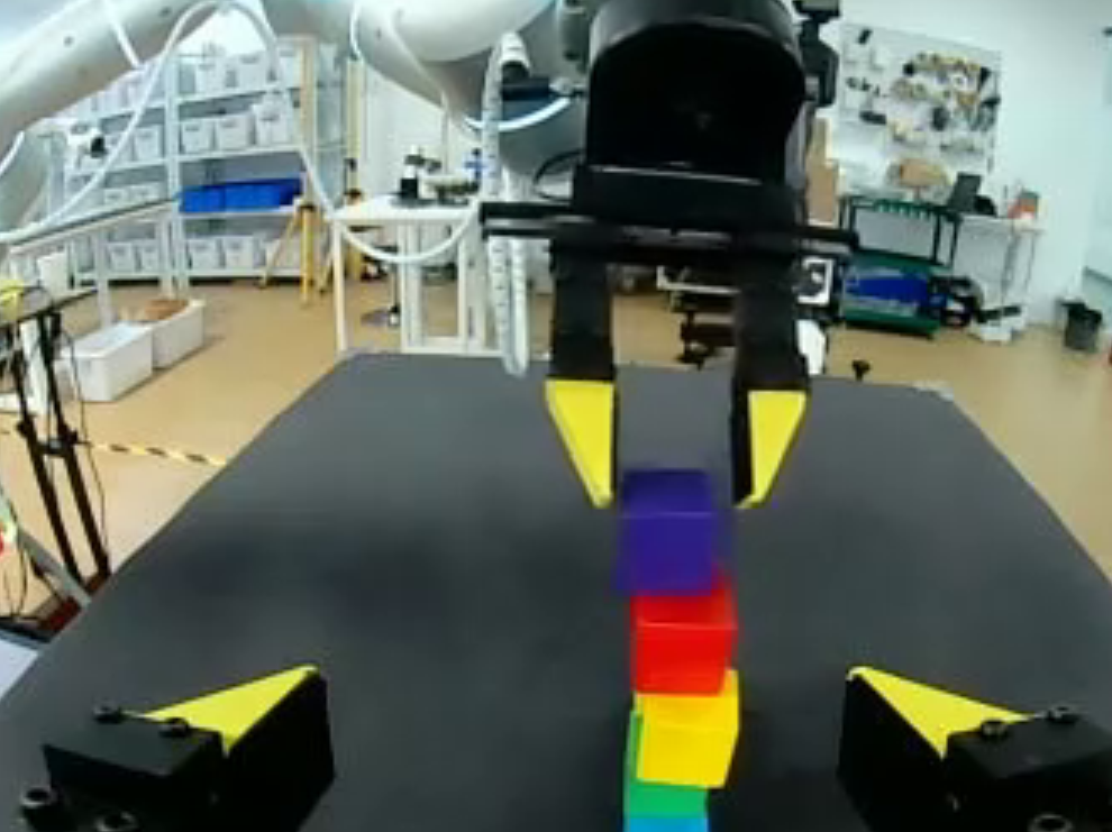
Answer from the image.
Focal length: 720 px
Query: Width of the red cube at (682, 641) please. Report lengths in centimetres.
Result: 3 centimeters.
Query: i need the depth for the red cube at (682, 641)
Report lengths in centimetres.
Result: 21 centimeters.
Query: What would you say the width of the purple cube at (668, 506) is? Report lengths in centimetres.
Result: 3 centimeters.
